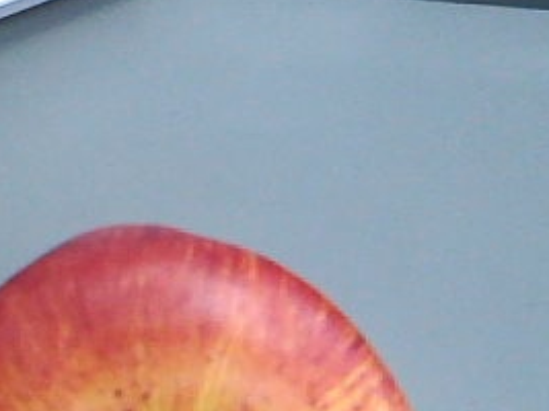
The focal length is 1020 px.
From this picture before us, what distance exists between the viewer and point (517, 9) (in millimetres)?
1644

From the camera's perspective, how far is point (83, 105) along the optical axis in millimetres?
1446

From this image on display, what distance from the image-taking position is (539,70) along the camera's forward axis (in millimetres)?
1569

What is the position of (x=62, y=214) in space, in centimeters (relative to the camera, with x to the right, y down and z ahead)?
(-28.2, 1.2, 133.1)

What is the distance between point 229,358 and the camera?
11.1 cm

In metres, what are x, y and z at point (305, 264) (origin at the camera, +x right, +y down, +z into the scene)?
(0.040, 0.077, 1.339)

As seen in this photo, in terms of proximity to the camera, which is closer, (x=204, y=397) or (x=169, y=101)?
(x=204, y=397)

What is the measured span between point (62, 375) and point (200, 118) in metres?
1.356

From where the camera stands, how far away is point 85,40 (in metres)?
1.522

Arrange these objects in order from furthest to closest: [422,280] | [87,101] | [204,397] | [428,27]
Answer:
[428,27]
[87,101]
[422,280]
[204,397]

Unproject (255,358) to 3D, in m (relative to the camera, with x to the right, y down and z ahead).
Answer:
(-0.002, 0.017, 0.111)

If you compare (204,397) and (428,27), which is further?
(428,27)

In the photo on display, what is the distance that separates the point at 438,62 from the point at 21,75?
0.616m

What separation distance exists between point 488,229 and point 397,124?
0.206 meters

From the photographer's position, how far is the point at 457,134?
1482 mm

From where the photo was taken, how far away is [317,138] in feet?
4.769

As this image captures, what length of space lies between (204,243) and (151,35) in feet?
4.758

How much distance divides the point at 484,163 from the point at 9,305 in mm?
1381

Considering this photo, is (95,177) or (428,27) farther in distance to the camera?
(428,27)

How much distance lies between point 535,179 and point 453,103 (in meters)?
0.164

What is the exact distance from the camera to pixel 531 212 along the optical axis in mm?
1413

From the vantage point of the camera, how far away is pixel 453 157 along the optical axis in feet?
4.777

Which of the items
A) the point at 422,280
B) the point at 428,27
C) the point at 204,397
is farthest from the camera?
the point at 428,27
